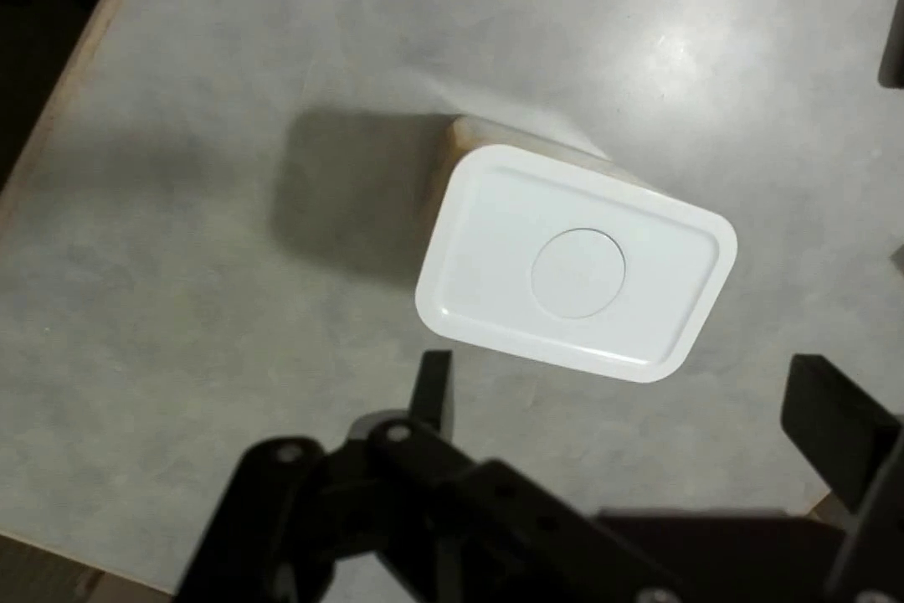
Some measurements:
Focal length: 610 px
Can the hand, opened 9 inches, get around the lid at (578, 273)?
yes
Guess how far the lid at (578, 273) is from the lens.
31.9 centimeters
